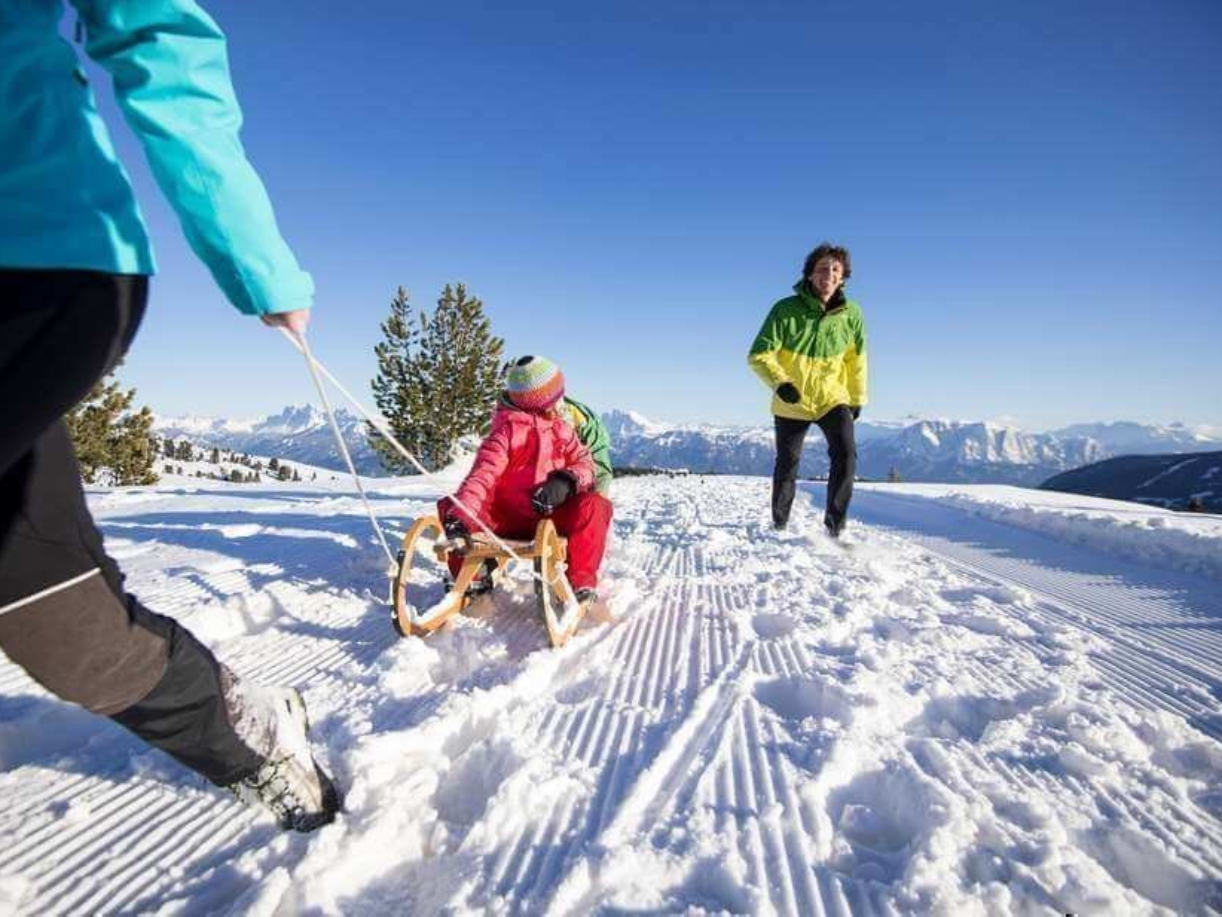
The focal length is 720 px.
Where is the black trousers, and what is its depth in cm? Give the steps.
Location: (836, 465)
Edges: (785, 523), (837, 406)
Size in pixels = sqrt((837 - 785)^2 + (523 - 406)^2) = 128 px
Real size: about 77.0 cm
Distance = focal length * real size / size in pixels = 720 * 77.0 / 128 = 433.1 cm
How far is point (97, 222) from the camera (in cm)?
111.5
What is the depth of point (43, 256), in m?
1.07
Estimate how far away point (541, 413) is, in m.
3.31
